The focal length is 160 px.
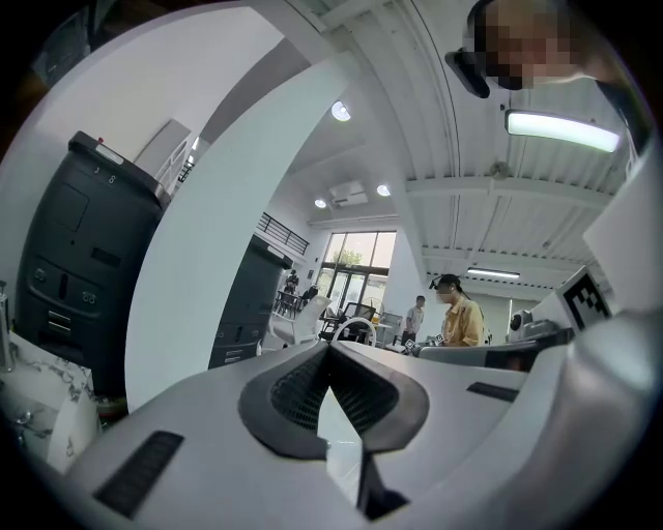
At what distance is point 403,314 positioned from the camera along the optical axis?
452.1 centimetres

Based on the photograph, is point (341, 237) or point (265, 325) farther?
point (341, 237)

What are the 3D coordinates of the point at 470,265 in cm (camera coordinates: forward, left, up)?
(292.9, -331.3, 0.1)

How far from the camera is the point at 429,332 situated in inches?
156.81

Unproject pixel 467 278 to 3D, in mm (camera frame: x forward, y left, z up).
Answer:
(3892, -4267, -415)

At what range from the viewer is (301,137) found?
453 millimetres

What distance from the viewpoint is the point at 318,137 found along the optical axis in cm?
379.7

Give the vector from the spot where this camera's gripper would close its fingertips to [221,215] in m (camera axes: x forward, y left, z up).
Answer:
(0.196, 0.254, 0.167)

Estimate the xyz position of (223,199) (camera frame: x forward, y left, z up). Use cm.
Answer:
(30.3, 24.3, 15.2)

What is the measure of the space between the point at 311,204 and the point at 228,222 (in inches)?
277.72

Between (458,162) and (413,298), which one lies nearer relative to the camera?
(458,162)

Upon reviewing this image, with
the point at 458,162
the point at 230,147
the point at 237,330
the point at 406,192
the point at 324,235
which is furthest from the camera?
the point at 324,235

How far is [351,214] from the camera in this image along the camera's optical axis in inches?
240.22

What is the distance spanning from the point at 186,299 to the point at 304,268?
656.4 centimetres

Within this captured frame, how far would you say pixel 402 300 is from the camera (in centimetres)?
466.9

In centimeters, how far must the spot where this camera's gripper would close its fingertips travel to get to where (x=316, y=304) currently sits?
143.0

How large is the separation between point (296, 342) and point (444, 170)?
2.418 metres

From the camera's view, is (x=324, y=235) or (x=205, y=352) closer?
(x=205, y=352)

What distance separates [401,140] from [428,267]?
386.6 centimetres

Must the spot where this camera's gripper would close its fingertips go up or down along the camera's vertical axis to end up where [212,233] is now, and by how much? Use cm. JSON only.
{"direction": "up", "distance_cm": 12.5}

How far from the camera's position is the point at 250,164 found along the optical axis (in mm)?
335

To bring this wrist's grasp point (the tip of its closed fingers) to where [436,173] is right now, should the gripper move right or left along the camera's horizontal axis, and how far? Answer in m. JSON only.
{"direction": "right", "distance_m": 1.268}

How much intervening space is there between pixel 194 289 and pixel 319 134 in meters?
5.125

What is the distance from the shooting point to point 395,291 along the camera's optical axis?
4869mm

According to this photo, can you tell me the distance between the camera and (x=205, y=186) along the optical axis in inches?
10.50

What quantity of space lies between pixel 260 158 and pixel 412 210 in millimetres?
2229

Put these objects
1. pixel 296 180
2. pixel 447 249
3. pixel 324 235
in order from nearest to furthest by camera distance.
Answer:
pixel 447 249, pixel 296 180, pixel 324 235
